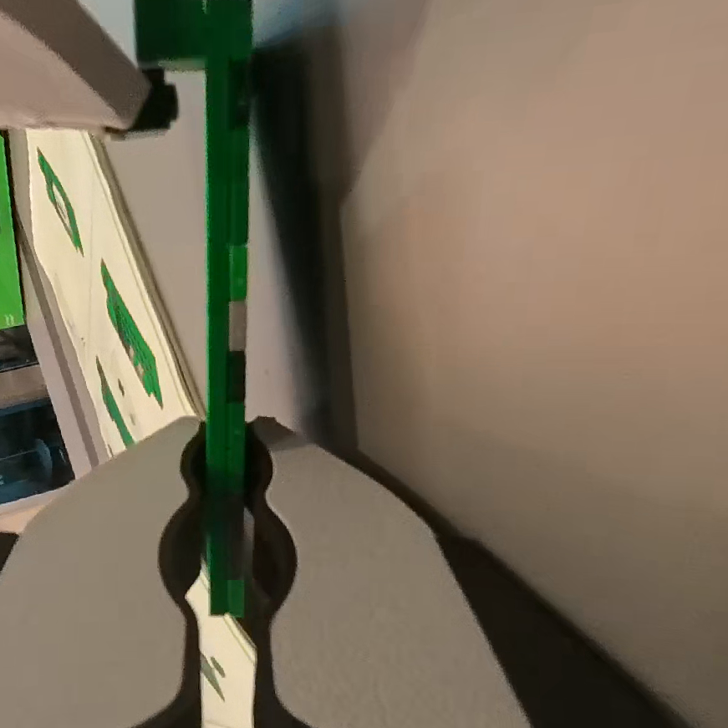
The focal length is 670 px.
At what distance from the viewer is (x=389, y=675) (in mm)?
73

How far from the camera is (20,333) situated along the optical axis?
3365mm

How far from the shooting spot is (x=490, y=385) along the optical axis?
0.092 meters

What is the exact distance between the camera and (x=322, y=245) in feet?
0.391

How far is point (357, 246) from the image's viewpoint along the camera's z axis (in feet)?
0.361

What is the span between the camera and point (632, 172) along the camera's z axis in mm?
71

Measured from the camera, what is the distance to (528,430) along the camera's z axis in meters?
0.088

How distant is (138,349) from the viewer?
23.1cm

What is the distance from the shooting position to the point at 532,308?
0.274 ft
